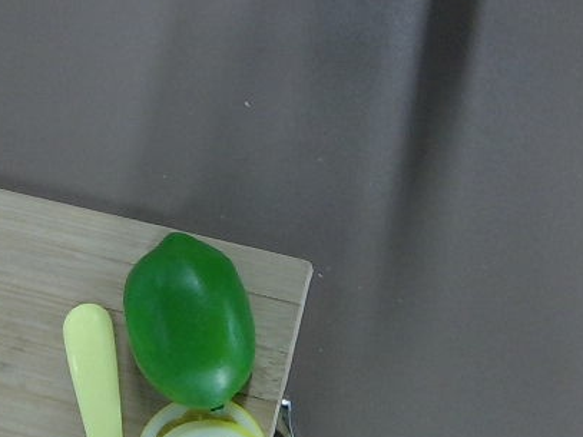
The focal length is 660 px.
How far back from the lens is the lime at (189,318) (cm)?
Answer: 25 centimeters
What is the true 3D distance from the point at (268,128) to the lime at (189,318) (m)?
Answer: 0.11 meters
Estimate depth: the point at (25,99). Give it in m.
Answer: 0.34 meters
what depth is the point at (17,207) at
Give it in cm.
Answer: 31 centimeters
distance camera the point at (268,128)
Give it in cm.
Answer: 33 centimeters
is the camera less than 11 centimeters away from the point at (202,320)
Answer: No
